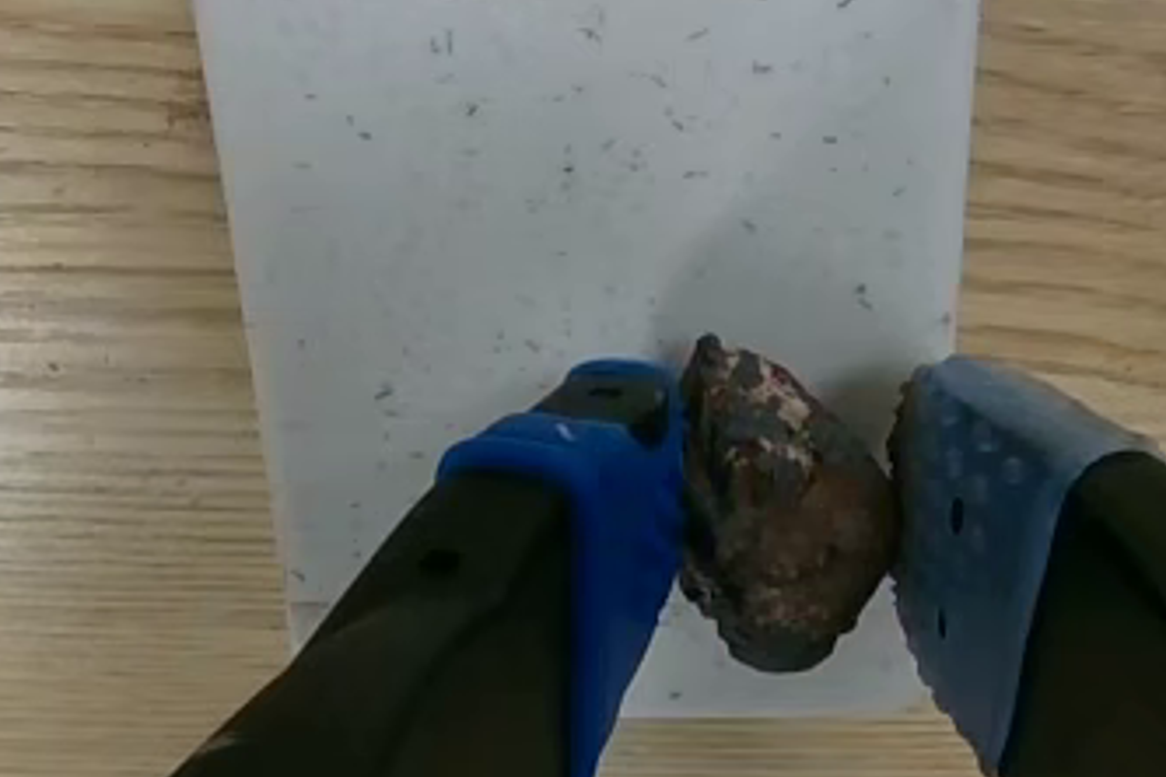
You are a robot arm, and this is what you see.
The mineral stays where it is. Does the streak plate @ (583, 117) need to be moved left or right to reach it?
Right.
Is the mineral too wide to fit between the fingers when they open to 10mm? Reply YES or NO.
YES.
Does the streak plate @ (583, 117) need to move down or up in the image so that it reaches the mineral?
Down.
